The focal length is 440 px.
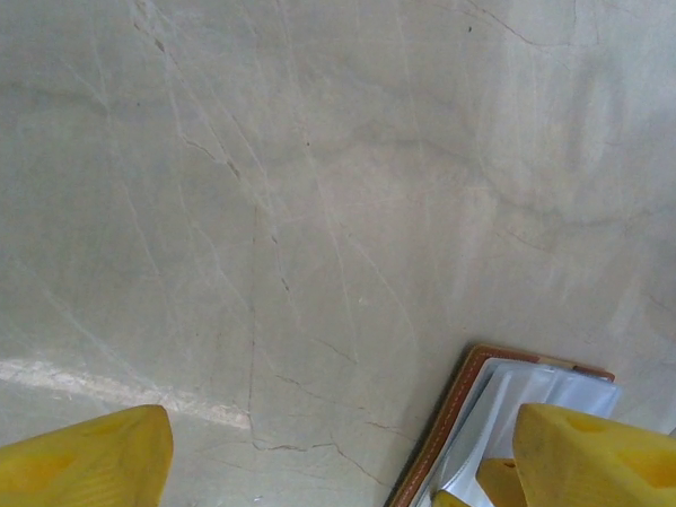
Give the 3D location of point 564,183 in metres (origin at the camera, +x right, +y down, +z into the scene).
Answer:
(0.099, -0.031, 0.193)

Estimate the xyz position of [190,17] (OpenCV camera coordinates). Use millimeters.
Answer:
(-33, -53, 99)

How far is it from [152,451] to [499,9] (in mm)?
158

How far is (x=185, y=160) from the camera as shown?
4.28 inches

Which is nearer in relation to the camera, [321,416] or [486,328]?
[321,416]

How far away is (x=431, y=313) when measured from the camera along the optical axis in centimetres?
17.6

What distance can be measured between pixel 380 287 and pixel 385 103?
2.43 inches

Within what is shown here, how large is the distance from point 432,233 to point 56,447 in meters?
0.13

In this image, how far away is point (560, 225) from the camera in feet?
0.66

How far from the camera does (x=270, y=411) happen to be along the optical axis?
0.492 ft

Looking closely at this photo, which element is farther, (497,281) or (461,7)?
(497,281)

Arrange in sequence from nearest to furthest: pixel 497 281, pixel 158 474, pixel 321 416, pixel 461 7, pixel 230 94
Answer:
pixel 158 474, pixel 230 94, pixel 461 7, pixel 321 416, pixel 497 281

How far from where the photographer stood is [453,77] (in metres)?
0.14

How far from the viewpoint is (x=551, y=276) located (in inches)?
8.37

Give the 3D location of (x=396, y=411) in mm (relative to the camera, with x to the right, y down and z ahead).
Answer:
(25, 67, 186)

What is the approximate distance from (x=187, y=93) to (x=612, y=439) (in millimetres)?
110

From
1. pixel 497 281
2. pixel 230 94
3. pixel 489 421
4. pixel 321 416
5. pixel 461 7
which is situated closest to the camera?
pixel 230 94

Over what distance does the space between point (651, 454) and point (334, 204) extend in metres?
0.10

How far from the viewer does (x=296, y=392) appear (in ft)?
0.50

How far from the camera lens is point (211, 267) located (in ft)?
0.40

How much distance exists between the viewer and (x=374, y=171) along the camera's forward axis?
0.456ft

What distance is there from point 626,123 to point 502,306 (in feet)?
0.34

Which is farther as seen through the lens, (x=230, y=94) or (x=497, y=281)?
(x=497, y=281)
